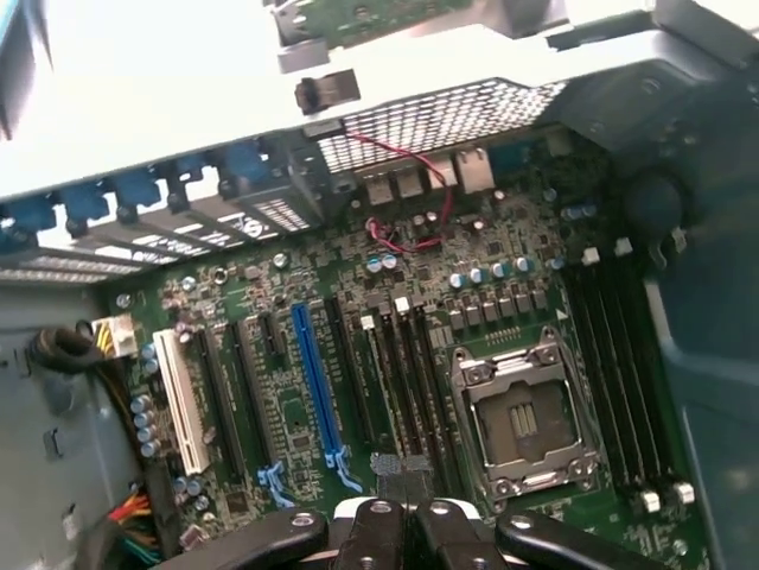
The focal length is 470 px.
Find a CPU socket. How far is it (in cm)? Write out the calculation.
Location: (520, 404)
Edges: (508, 353), (541, 488)
Apparent size = sqrt((541 - 508)^2 + (488 - 353)^2) = 139 px
Physical size ≈ 8.4 cm
Depth = focal length * physical size / apparent size = 470 * 8.4 / 139 = 28.4 cm
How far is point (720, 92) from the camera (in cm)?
16.9
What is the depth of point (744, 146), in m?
0.188
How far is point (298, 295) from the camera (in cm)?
28.9
